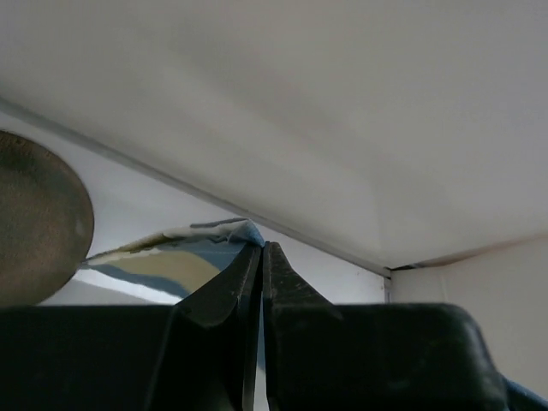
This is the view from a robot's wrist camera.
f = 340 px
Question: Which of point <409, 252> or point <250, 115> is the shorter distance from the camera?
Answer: Point <250, 115>.

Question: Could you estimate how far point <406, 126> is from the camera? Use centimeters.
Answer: 45.1 centimetres.

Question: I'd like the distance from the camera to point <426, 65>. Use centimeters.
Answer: 36.5 centimetres.

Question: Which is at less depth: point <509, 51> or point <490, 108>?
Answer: Point <509, 51>.

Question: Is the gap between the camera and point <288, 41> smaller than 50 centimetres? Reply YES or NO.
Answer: YES.

